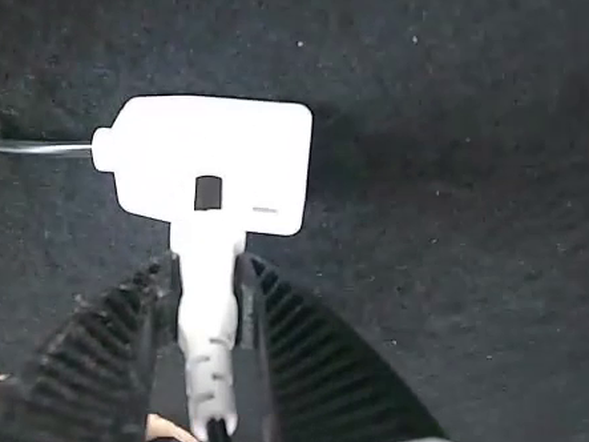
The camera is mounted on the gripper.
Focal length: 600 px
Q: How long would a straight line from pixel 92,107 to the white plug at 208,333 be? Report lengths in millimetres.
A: ~72 mm
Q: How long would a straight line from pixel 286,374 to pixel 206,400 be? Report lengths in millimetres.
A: ~28 mm
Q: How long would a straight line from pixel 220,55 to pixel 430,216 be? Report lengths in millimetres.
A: ~73 mm
